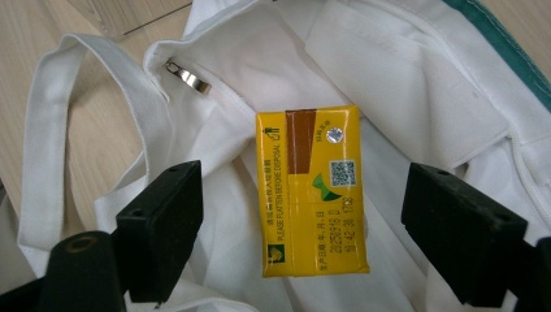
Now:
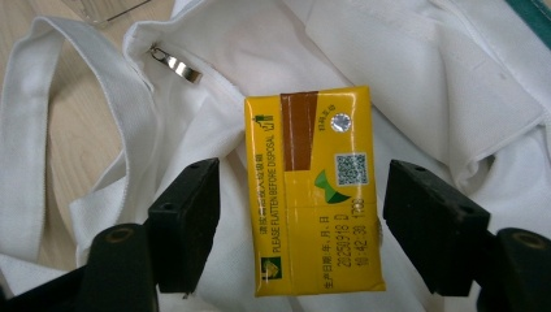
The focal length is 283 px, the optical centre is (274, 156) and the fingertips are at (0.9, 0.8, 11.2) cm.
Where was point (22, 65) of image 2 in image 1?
[47, 75]
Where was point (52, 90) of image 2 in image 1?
[72, 97]
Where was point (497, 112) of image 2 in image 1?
[470, 125]
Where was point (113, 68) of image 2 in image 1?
[135, 80]
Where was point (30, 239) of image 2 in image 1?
[52, 234]
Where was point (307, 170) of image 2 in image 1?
[307, 173]
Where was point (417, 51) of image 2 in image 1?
[404, 70]
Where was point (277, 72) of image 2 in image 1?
[279, 85]
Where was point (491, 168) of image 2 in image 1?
[466, 174]
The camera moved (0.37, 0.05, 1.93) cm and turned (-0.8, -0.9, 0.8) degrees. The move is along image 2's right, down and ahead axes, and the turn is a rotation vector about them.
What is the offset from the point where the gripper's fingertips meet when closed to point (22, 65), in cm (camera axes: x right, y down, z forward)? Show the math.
Match in image 1: (47, 75)
Lens distortion: small
Corrected for the turn = (47, 75) rotated by (0.8, 0.9, -0.8) degrees = (52, 75)
Shift in x = 52 - 22 = 30 px
Pixels from centre = 52 - 274 = -222 px
Depth = (focal length * move right - pixels from centre * move ahead) / shift = (283 * 0.37 - (-222) * 1.93) / 30 = (104.71 - (-428.46)) / 30 = 533.17 / 30 = 17.8 cm
Right of the camera ~ -16.0 cm
Down from the camera ~ -5.8 cm
From the fingertips = (right, down, depth) - fingertips = (-16.0, -5.8, 17.8) - (0.9, 0.8, 11.2) = (-16.9, -6.6, 6.6) cm
Would closing now pinch that exact spot? no
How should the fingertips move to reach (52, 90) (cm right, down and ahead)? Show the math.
Match in image 1: (72, 97)
Lens distortion: small
Corrected for the turn = (72, 97) rotated by (0.8, 0.9, -0.8) degrees = (77, 96)
Shift in x = 77 - 52 = 25 px
Pixels from centre = 77 - 274 = -197 px
Depth = (focal length * move right - pixels from centre * move ahead) / shift = (283 * 0.37 - (-197) * 1.93) / 25 = (104.71 - (-380.21)) / 25 = 484.92 / 25 = 19.4 cm
Right of the camera ~ -15.4 cm
Down from the camera ~ -4.6 cm
From the fingertips = (right, down, depth) - fingertips = (-15.4, -4.6, 19.4) - (0.9, 0.8, 11.2) = (-16.3, -5.4, 8.2) cm
Would closing now pinch that exact spot? no
